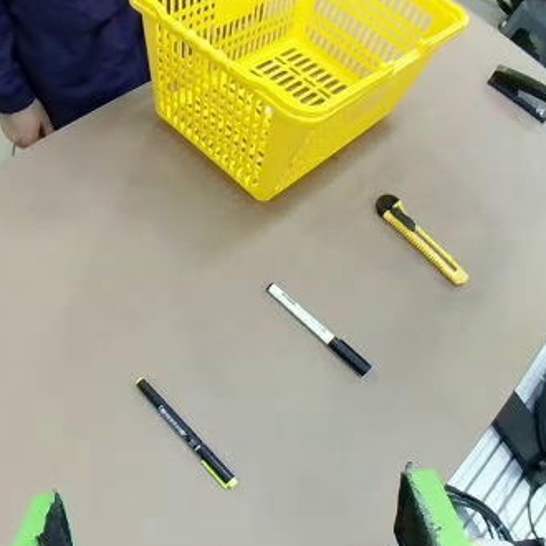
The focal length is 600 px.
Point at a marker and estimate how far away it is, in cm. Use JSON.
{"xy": [340, 348], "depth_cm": 60.3}
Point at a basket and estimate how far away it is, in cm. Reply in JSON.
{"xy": [288, 40], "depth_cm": 81.5}
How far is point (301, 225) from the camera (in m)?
0.677
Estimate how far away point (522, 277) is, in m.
0.691
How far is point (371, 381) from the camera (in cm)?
59.9
